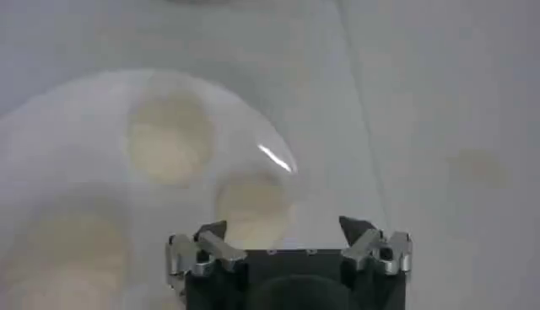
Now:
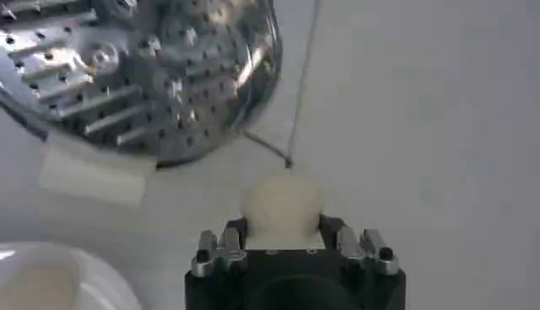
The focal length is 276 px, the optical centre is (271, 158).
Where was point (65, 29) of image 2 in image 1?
out of view
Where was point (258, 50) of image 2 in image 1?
out of view
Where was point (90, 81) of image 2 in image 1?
out of view
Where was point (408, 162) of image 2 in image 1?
out of view
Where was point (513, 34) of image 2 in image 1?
out of view
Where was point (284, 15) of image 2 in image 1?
out of view
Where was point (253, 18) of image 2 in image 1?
out of view
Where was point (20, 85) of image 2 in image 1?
out of view
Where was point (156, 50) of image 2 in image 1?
out of view
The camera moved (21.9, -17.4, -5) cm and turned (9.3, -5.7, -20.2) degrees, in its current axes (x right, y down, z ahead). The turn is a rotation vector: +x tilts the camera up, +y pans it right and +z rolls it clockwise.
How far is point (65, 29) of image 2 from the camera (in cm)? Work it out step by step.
Same point in image 1: out of view, so can't triangulate
Depth by eye ≈ 28.2 cm
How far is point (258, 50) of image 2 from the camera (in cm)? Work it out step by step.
Same point in image 1: out of view, so can't triangulate
Depth by eye ≈ 34.6 cm
